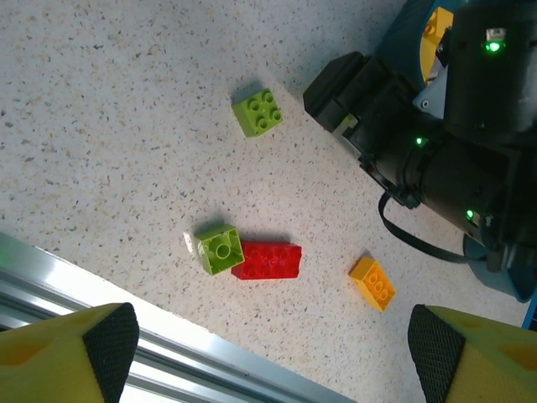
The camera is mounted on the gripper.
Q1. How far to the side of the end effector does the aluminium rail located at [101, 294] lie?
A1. It's 12.9 cm left.

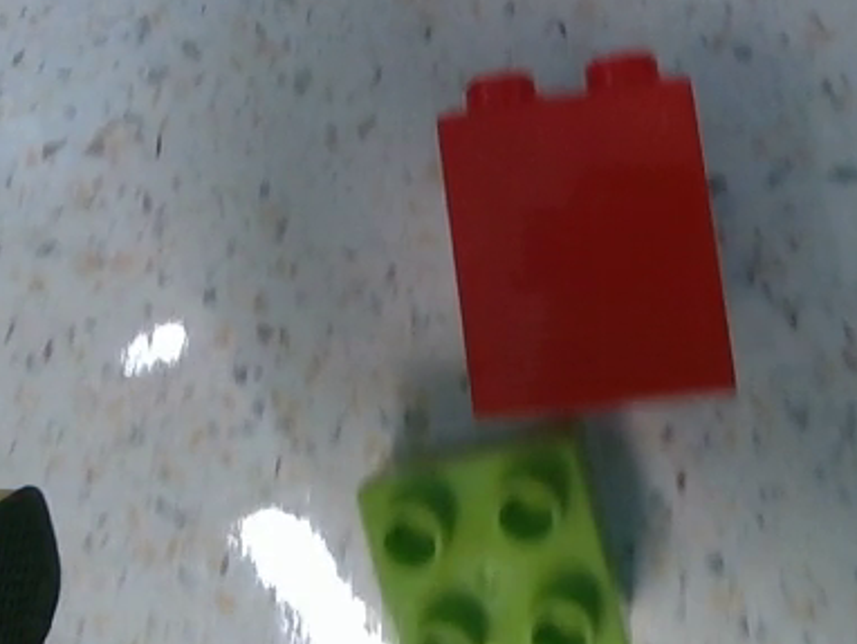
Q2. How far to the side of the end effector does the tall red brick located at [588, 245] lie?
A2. It's 1.4 cm right.

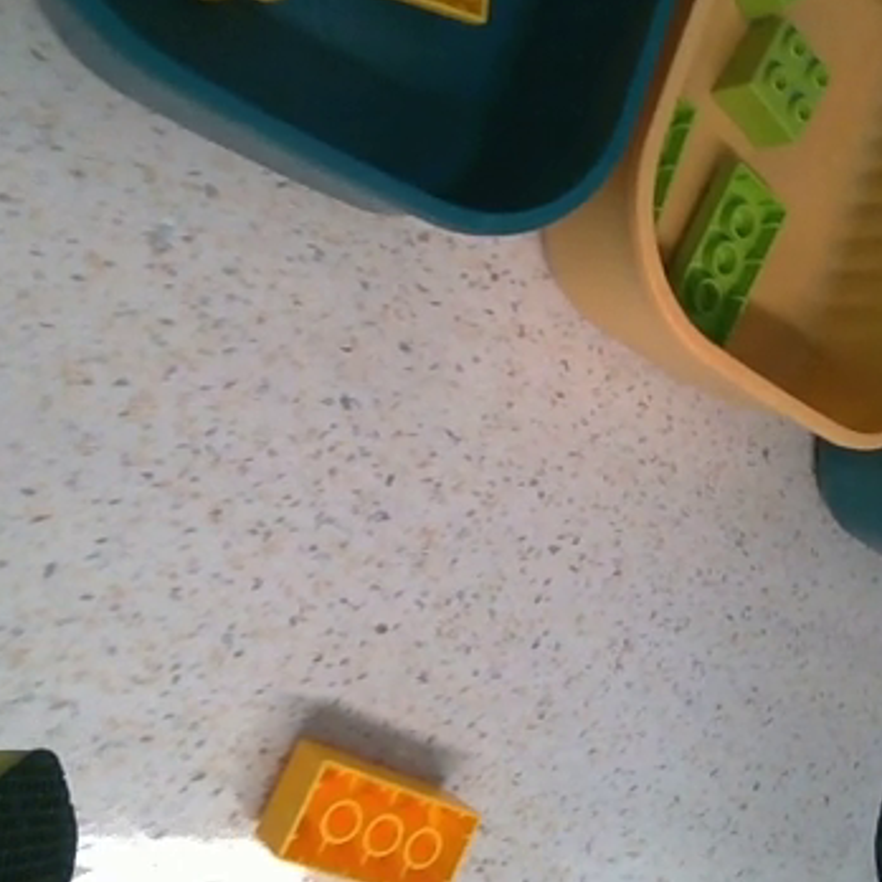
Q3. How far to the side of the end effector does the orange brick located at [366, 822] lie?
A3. It's 3.3 cm left.

